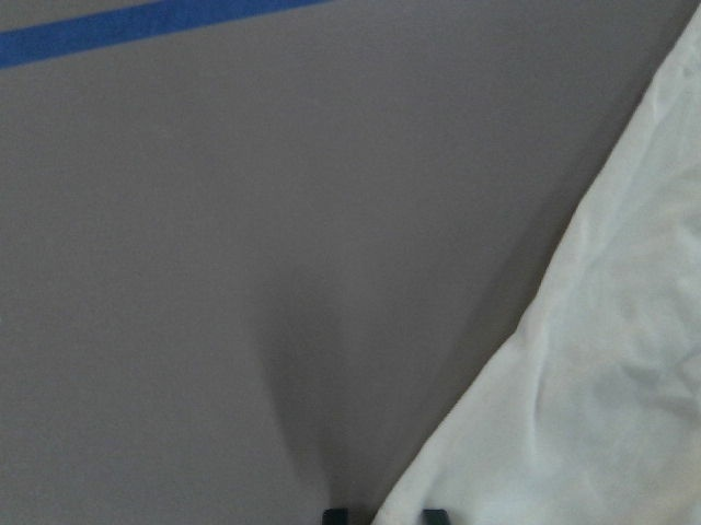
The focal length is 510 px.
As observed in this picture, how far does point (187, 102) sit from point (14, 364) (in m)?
0.088

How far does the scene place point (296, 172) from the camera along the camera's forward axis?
15.4 cm

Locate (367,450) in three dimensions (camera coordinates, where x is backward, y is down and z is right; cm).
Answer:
(-15.7, 5.7, 0.5)

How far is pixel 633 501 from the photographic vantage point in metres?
0.165

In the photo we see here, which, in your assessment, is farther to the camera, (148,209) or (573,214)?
(573,214)

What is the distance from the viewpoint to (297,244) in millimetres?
154

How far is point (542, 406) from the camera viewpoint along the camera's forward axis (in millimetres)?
159

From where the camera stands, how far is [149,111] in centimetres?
14.8

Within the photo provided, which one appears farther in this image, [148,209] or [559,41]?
[559,41]

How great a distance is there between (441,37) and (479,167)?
0.142 feet

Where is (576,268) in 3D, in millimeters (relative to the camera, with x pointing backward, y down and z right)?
(-161, 1, 71)

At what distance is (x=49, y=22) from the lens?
0.471ft

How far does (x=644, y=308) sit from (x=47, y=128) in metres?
0.190

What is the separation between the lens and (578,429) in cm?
16.1

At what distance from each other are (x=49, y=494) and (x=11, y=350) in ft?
0.137

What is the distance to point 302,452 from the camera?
15.3 cm

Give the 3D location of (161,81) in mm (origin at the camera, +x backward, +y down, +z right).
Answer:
(-148, -54, -55)

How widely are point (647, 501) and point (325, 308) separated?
0.404 ft

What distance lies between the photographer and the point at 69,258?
0.143 m

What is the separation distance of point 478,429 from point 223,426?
77 millimetres
